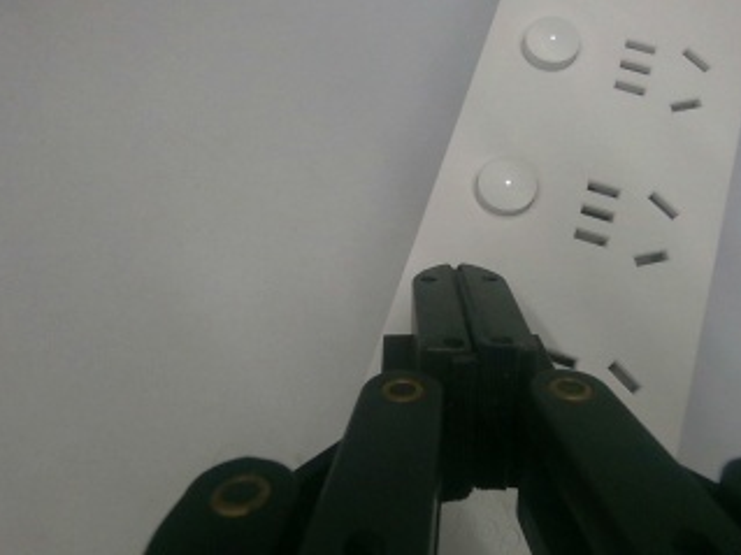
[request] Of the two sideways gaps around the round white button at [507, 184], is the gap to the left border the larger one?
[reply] Yes.
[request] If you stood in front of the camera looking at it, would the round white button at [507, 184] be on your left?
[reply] Yes.
